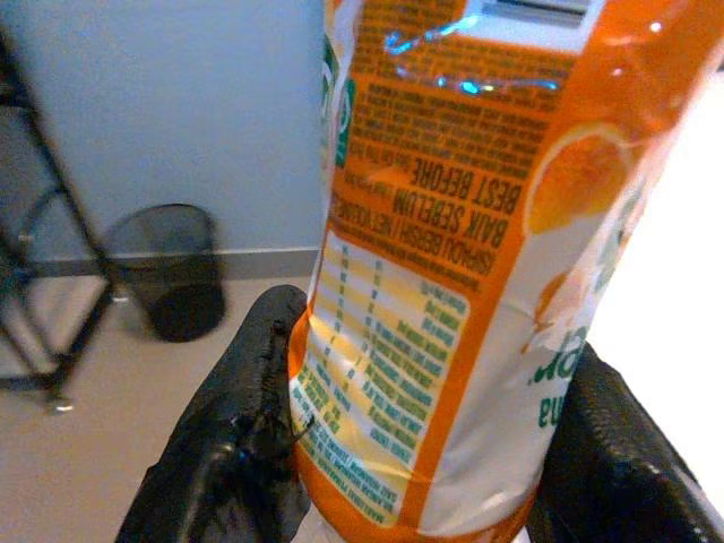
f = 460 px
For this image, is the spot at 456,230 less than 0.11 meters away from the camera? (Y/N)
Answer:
Y.
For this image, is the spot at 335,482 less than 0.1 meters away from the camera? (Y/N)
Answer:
Y.
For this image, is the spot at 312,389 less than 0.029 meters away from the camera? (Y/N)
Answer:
N.
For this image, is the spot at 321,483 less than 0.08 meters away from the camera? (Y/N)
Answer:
Y.
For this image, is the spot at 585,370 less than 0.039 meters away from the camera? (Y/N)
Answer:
N.
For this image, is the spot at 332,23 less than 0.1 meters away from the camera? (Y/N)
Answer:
Y.
